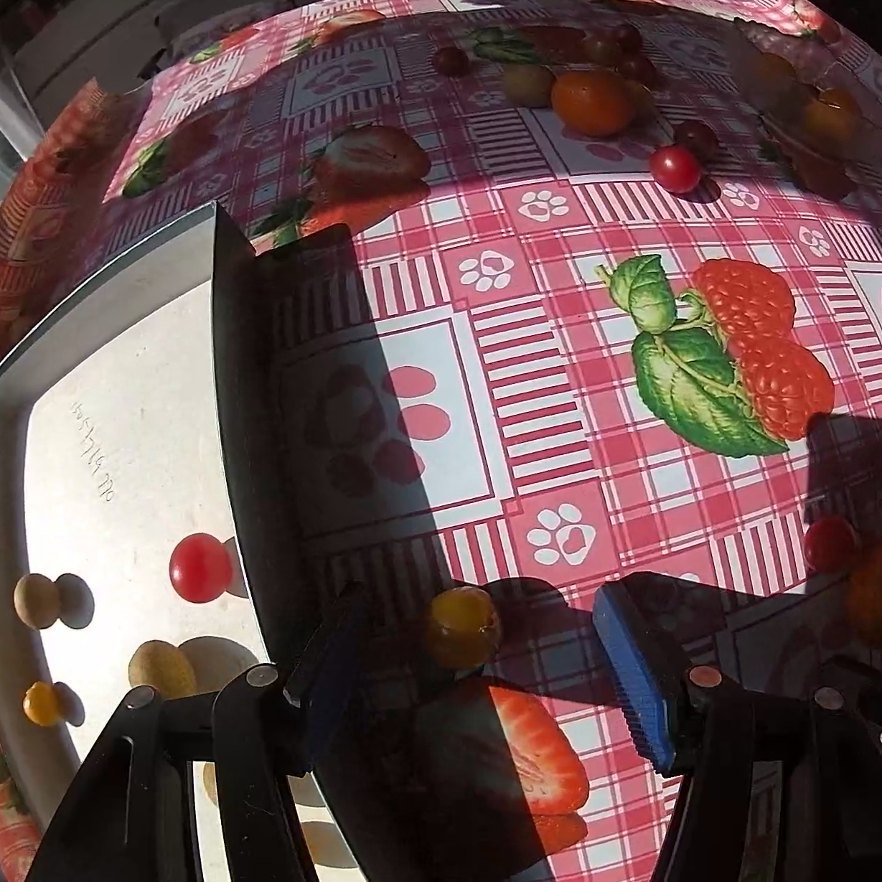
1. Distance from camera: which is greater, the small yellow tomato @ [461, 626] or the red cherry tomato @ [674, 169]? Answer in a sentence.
For the small yellow tomato @ [461, 626] versus the red cherry tomato @ [674, 169], the deeper object is the red cherry tomato.
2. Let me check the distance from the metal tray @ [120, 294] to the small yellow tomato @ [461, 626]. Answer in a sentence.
A straight line from the metal tray @ [120, 294] to the small yellow tomato @ [461, 626] would be 18.5cm long.
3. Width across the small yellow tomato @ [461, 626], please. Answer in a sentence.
The estimated width of the small yellow tomato @ [461, 626] is 1.8cm.
